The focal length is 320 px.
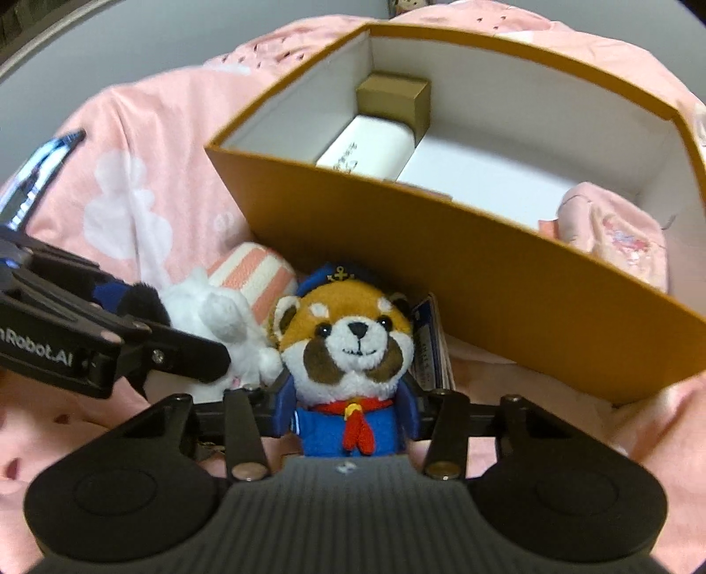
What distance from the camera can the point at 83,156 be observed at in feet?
0.64

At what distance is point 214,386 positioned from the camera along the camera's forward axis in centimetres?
13.9

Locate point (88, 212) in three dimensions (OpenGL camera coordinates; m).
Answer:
(-0.195, 0.064, -0.187)

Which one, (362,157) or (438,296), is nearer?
(438,296)

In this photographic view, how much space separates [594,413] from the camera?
16.7cm

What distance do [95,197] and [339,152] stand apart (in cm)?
20.7

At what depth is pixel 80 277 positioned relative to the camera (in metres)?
0.13

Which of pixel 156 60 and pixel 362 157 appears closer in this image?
pixel 362 157

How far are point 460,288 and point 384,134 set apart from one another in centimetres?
18.1

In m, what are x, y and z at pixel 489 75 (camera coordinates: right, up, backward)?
(0.127, 0.199, -0.227)

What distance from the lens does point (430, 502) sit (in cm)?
4.5

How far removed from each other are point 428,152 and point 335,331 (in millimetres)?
236

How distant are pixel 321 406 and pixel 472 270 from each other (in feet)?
0.29

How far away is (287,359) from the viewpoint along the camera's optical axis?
0.432 ft

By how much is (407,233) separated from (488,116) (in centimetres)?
22.1

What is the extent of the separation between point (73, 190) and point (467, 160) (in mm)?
341

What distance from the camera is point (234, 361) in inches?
5.84

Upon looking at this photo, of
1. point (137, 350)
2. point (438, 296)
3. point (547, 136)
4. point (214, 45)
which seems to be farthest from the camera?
point (214, 45)

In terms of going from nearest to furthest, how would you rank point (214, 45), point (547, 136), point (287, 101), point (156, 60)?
1. point (287, 101)
2. point (547, 136)
3. point (156, 60)
4. point (214, 45)

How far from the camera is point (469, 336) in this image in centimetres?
19.8

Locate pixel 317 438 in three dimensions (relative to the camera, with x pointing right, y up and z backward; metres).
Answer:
(-0.012, -0.054, -0.119)

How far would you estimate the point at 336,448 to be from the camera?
0.381ft

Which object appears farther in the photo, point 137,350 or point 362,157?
point 362,157
